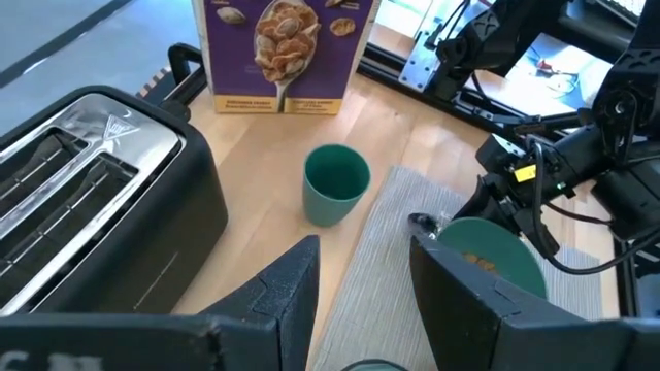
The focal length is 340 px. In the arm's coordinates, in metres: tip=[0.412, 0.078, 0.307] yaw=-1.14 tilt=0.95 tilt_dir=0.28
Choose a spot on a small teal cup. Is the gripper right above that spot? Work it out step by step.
Small teal cup: at (337, 175)
Going straight down, the gripper lands at: (285, 360)
Gap right in the picture ≈ 0.046 m
Gap up in the picture ≈ 0.211 m
Picture right, in the arm's axes = (cos(yaw), sin(yaw)) = (cos(-1.14), sin(-1.14)) = (0.418, -0.909)
Picture up, in the arm's axes = (-sin(yaw), cos(yaw)) = (0.909, 0.418)
Move = gap right · picture right + gap up · picture up = 0.046 · (0.418, -0.909) + 0.211 · (0.909, 0.418) = (0.211, 0.046) m
New position = tip + move = (0.412, 0.078) + (0.211, 0.046) = (0.623, 0.124) m
Distance to move = √(0.211² + 0.046²) = 0.216 m
Lined up (within 0.02 m)? 0.216 ≥ 0.02, so no
